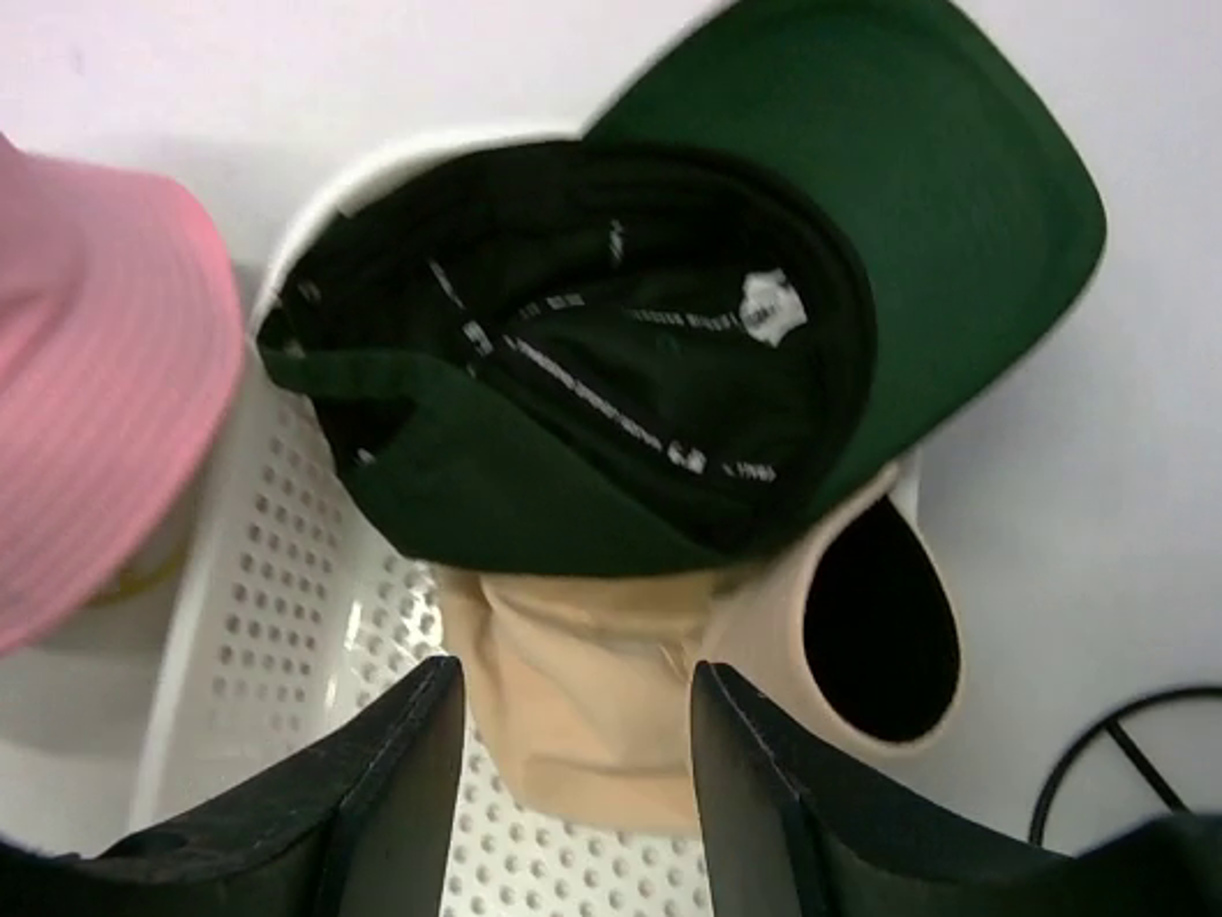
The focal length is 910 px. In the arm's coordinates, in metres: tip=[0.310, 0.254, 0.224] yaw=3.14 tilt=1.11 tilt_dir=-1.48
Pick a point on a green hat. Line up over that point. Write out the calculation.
Green hat: at (620, 352)
Going straight down, the gripper lands at: (654, 719)
Offset right in the image: about -0.009 m
Offset up in the image: about 0.128 m
Image right, in the arm's axes = (cos(yaw), sin(yaw)) = (cos(3.14), sin(3.14)) = (-1.000, 0.002)
Image up, in the arm's axes = (-sin(yaw), cos(yaw)) = (-0.002, -1.000)
Move = offset right * image right + offset up * image up = -0.009 * (-1.000, 0.002) + 0.128 * (-0.002, -1.000) = (0.009, -0.128) m
Goal = tip + move = (0.310, 0.254) + (0.009, -0.128) = (0.319, 0.126) m
Length of the move = sqrt(0.009^2 + (-0.128)^2) = 0.128 m
Lined up before the move (within 0.02 m)? 0.128 >= 0.02, so no
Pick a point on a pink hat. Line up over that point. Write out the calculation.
Pink hat: at (45, 329)
Going straight down, the gripper lands at: (654, 719)
Offset right in the image: about -0.178 m
Offset up in the image: about 0.115 m
Image right, in the arm's axes = (cos(yaw), sin(yaw)) = (cos(3.14), sin(3.14)) = (-1.000, 0.002)
Image up, in the arm's axes = (-sin(yaw), cos(yaw)) = (-0.002, -1.000)
Move = offset right * image right + offset up * image up = -0.178 * (-1.000, 0.002) + 0.115 * (-0.002, -1.000) = (0.178, -0.115) m
Goal = tip + move = (0.310, 0.254) + (0.178, -0.115) = (0.488, 0.139) m
Length of the move = sqrt(0.178^2 + (-0.115)^2) = 0.212 m
Lined up before the move (within 0.02 m)? 0.212 >= 0.02, so no
